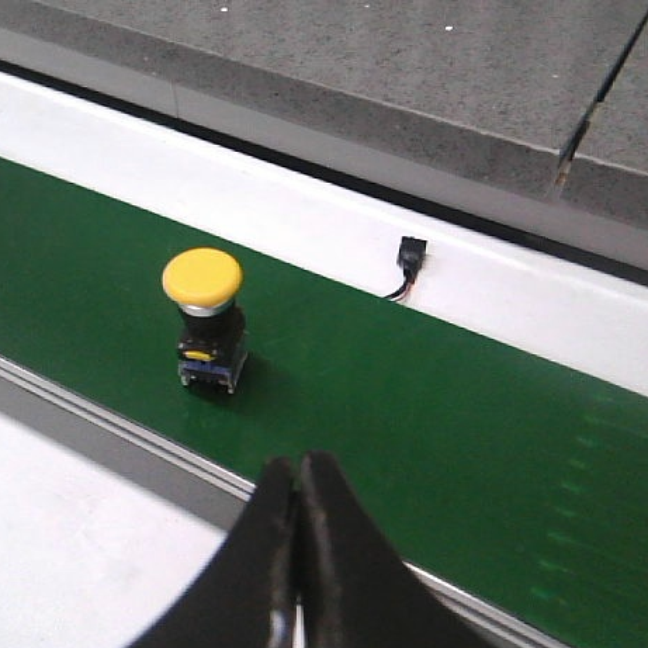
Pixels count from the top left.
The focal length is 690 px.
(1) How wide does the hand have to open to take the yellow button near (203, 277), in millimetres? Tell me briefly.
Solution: A grasp on the yellow button near (203, 277) requires a jaw opening of about 36 mm.
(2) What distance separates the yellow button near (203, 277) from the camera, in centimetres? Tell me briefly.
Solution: The yellow button near (203, 277) has a depth from the camera of 32.2 cm.
